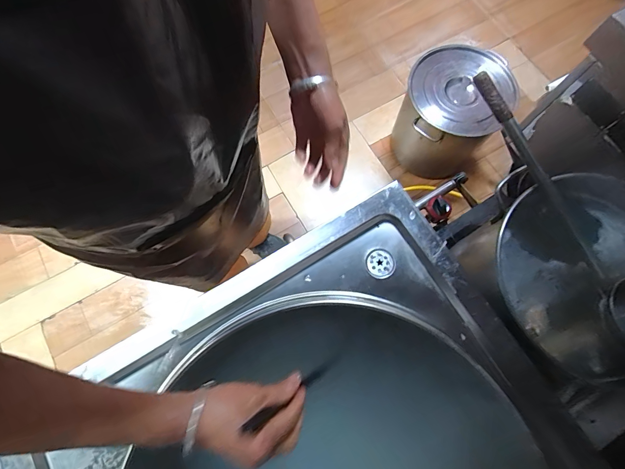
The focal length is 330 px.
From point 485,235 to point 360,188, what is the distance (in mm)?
646

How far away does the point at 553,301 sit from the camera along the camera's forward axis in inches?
24.75

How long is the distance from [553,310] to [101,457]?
0.761 metres

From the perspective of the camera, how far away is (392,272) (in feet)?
1.665

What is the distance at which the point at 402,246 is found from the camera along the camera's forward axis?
52.0cm

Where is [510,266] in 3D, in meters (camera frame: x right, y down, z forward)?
(0.381, 0.061, 0.643)

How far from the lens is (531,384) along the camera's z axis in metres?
0.443

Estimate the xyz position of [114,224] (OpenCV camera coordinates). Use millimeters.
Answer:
(-165, -8, 278)

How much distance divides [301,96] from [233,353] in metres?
0.357

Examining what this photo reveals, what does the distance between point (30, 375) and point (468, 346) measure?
497mm

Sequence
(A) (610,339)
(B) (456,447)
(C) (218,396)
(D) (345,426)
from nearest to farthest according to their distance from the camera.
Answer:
(C) (218,396)
(B) (456,447)
(D) (345,426)
(A) (610,339)

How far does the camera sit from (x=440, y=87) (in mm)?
1211

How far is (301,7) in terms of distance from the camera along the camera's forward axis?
0.406 meters

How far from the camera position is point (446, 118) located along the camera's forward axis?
3.885 ft

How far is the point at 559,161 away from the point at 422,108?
19.49 inches

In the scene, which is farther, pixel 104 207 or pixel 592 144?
pixel 592 144

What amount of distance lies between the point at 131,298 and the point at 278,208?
69.6cm

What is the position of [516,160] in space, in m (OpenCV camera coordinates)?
(0.670, -0.245, 1.099)

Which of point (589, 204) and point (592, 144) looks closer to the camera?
point (589, 204)

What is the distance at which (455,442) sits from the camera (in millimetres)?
459

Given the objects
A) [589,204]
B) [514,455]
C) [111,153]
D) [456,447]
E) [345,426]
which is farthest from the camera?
[589,204]

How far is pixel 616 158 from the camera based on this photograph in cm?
73.5
